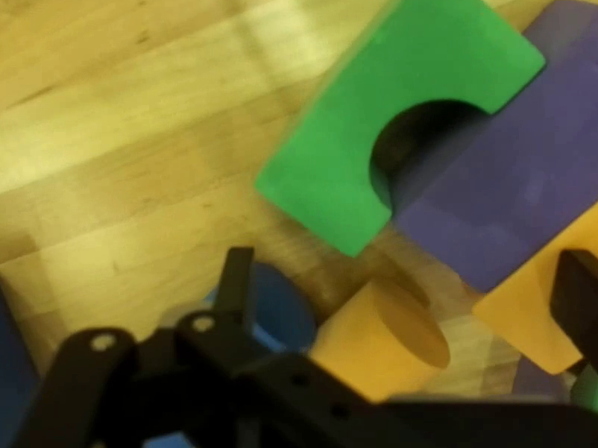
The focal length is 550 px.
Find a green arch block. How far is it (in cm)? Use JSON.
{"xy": [401, 98], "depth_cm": 14.1}
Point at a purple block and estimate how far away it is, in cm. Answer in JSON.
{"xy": [555, 150], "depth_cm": 13.9}
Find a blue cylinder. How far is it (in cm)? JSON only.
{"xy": [279, 313], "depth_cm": 18.9}
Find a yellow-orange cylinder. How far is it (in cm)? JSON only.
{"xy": [375, 344], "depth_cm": 17.4}
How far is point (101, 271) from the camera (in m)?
0.221
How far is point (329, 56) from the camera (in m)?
0.178
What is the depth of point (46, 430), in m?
0.084
